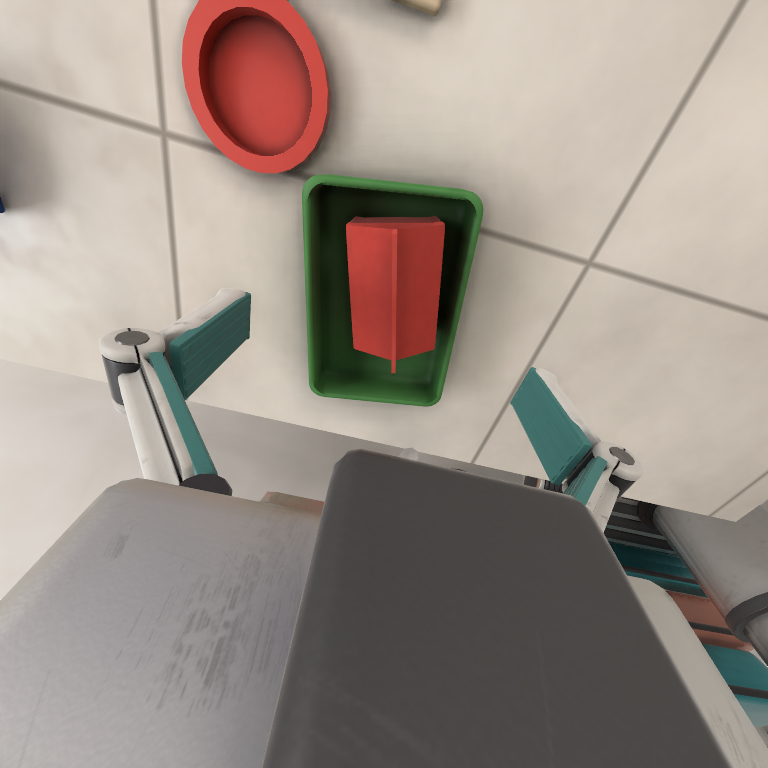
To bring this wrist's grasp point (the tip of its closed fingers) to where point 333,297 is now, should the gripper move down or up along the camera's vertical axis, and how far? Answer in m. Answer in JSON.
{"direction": "up", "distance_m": 0.039}

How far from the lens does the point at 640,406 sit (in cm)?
25.7

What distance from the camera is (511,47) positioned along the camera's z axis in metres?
0.152

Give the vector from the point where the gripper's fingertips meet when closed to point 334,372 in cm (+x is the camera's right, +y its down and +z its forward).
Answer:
(-4.0, 0.9, 7.2)

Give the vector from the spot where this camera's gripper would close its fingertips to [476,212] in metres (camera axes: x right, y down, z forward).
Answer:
(0.042, -0.067, -0.010)

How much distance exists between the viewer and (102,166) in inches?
7.20

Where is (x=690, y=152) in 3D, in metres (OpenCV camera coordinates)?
(0.158, -0.120, 0.170)

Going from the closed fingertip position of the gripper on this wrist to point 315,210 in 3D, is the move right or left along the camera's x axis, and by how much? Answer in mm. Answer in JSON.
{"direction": "left", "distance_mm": 40}

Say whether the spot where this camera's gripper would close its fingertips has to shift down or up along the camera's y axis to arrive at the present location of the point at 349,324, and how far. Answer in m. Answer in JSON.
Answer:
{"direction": "up", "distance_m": 0.023}

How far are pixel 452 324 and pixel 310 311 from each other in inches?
3.30

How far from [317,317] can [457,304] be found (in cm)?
8.7

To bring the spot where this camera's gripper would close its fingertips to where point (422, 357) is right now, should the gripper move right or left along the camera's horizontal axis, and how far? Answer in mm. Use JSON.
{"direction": "right", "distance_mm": 24}

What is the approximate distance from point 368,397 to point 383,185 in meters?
0.125

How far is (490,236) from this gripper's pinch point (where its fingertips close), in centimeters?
9.5

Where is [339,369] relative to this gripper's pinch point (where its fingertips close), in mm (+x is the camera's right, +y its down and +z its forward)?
(-36, 6, 72)

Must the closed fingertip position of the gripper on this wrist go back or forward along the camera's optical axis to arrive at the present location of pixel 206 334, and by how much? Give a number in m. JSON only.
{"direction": "back", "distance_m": 0.048}

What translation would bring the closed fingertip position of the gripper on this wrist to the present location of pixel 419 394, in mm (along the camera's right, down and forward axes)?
(22, 25, 62)

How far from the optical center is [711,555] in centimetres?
54.3

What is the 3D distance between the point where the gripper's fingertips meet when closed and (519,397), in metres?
0.073

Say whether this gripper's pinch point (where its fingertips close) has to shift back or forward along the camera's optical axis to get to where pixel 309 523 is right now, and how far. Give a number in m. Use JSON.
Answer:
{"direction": "back", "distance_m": 0.121}
